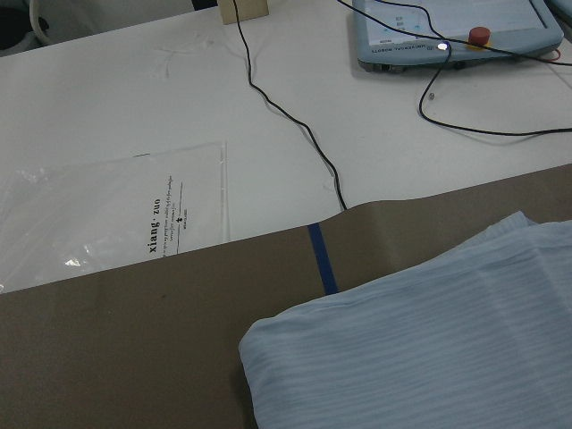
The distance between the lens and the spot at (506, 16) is 64.4 centimeters.
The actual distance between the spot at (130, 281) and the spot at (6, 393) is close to 11.9 centimeters.
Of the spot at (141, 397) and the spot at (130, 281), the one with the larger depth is the spot at (130, 281).
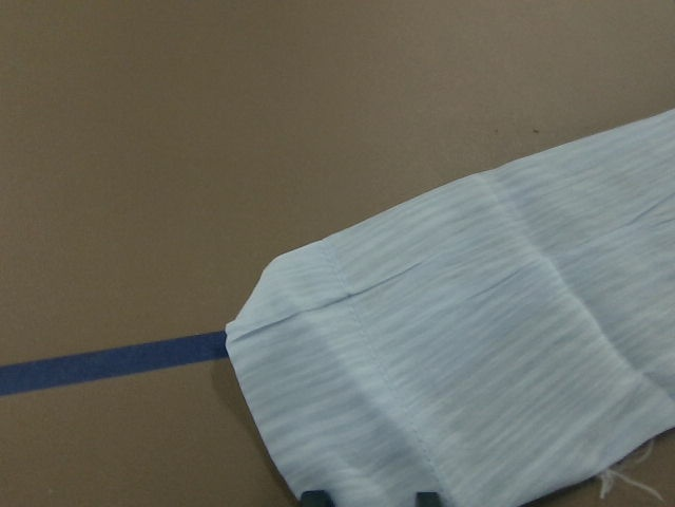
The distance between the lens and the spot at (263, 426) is 16.2 centimeters.
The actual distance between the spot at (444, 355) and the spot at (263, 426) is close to 7.0 centimeters.
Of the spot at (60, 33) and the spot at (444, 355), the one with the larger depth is the spot at (60, 33).
